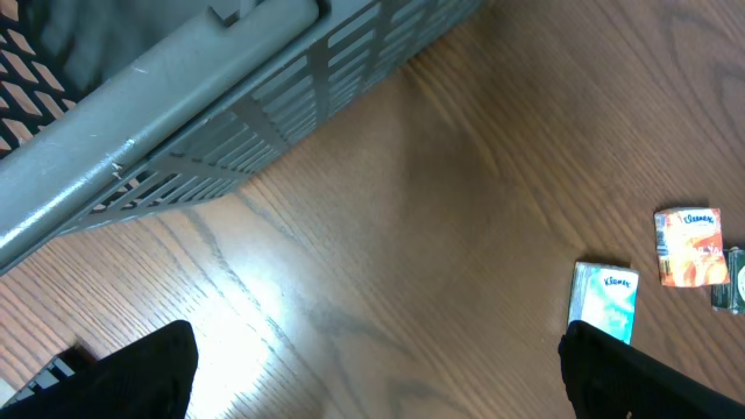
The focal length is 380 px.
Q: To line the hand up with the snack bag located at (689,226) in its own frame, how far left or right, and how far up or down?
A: 29.8 cm right, then 9.7 cm down
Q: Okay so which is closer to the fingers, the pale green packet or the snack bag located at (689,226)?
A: pale green packet
